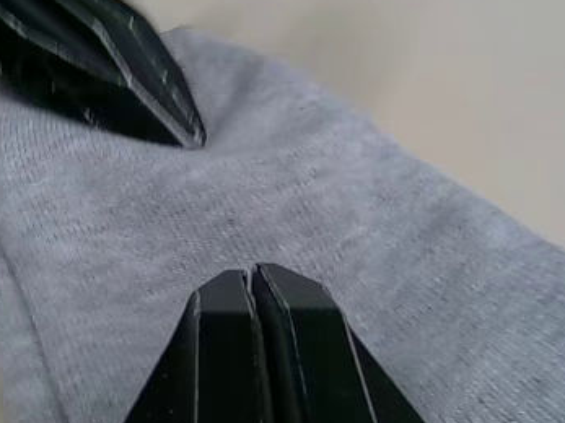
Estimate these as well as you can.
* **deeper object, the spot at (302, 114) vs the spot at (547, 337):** the spot at (302, 114)
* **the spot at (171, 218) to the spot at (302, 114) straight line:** 4 cm
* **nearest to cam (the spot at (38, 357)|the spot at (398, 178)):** the spot at (38, 357)
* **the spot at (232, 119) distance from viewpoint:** 14 cm
